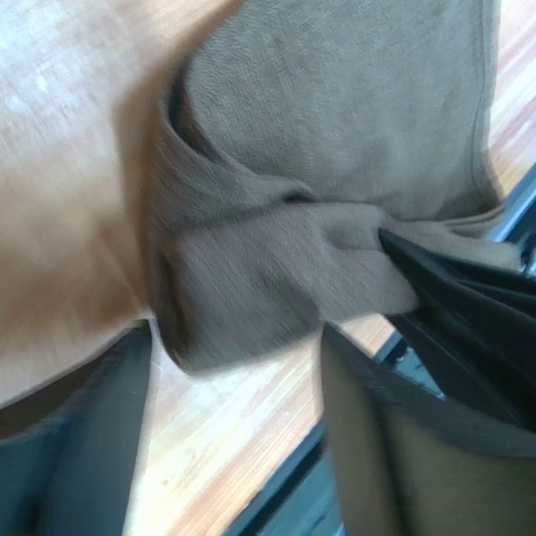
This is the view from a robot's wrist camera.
Suppose you drive the end effector forward by 2 inches. Would you still come up short of the cloth at <325, 101>? -> yes
Work out how far left or right the cloth at <325, 101> is from the claw. -> right by 1.2 inches
